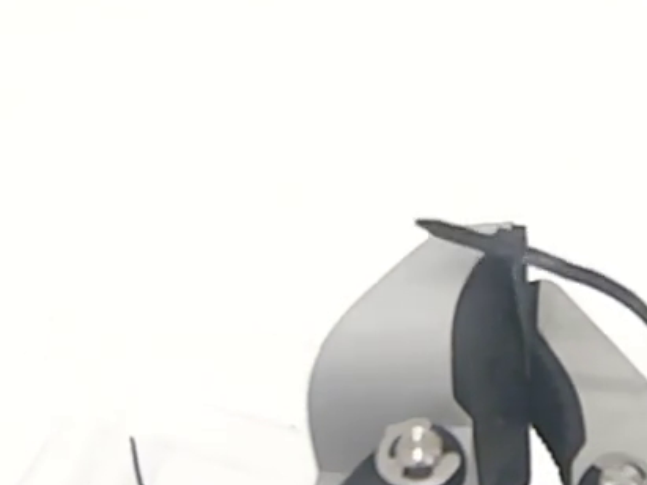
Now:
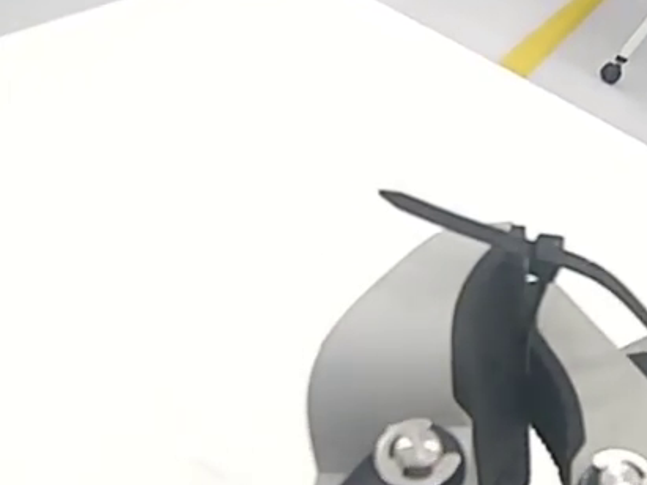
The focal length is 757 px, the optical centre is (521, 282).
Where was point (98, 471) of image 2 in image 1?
[62, 428]
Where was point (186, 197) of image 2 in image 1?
[95, 121]
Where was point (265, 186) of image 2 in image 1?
[178, 88]
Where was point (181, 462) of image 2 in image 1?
[145, 399]
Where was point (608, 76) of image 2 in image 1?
out of view
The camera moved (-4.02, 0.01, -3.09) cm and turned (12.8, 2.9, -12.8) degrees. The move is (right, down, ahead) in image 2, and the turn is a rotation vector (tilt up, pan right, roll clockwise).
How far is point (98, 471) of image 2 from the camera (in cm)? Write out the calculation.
Same point in image 1: (62, 428)
Lens distortion: too large to triangulate
Estimated depth ≈ 29.7 cm
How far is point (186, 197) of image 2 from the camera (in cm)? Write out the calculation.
Same point in image 1: (95, 121)
Lens distortion: too large to triangulate
Estimated depth ≈ 43.1 cm
